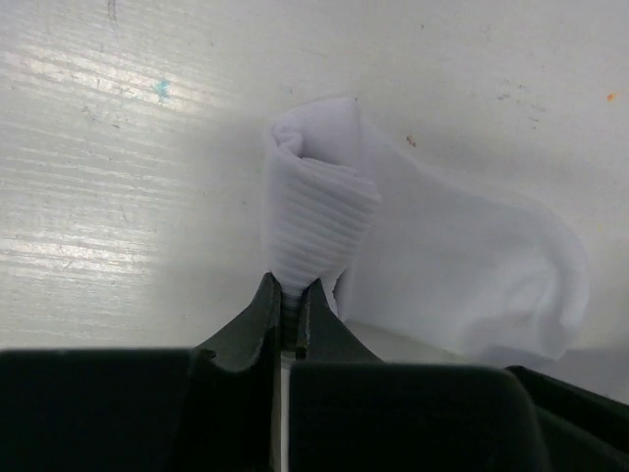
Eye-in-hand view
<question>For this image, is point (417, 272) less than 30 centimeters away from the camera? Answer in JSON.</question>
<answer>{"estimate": true}</answer>
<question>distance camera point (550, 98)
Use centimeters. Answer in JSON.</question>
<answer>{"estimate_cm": 18.0}</answer>
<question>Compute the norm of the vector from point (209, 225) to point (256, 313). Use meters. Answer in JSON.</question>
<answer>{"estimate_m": 0.068}</answer>
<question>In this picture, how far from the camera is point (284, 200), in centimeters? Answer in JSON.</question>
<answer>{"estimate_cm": 13.0}</answer>
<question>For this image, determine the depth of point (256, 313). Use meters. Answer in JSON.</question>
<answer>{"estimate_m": 0.103}</answer>
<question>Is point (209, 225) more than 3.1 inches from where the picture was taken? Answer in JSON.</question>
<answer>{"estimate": true}</answer>
